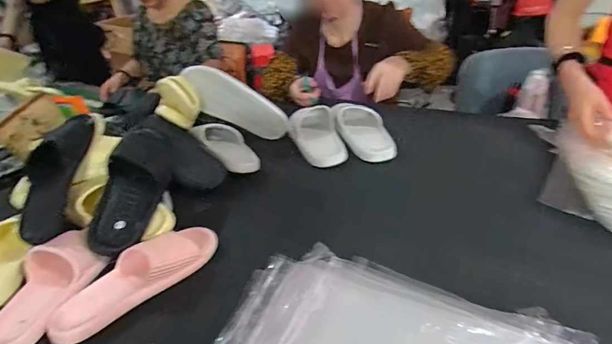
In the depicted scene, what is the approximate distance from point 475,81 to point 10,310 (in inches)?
62.35

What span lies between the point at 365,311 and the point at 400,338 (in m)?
0.055

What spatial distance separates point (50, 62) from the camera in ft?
6.467

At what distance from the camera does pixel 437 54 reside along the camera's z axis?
42.74 inches

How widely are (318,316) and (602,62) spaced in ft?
2.919

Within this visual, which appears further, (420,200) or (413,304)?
(420,200)

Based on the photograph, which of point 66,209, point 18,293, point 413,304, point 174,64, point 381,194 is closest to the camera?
point 413,304

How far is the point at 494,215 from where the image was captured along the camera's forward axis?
0.680 m

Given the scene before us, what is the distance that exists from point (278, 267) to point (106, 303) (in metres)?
0.267

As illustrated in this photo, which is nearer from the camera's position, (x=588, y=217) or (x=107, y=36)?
(x=588, y=217)

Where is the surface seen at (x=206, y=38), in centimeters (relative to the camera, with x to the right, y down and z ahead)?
(-40.0, -53.4, 147.6)

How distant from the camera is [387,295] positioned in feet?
1.679

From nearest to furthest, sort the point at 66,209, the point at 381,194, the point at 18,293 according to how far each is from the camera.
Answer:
the point at 18,293
the point at 66,209
the point at 381,194

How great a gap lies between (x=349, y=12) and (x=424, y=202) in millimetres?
729

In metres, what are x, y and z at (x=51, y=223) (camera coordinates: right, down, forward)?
(-0.451, 0.091, 0.650)

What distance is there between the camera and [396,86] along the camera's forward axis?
952mm

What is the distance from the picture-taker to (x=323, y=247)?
0.572m

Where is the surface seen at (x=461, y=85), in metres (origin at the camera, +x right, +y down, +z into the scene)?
(0.668, -0.371, 1.583)

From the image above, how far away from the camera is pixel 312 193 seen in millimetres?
779

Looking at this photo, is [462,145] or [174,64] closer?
[462,145]

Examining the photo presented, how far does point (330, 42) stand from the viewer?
1.248 m

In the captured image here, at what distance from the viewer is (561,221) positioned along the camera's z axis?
25.10 inches

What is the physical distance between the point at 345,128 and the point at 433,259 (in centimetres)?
39.6
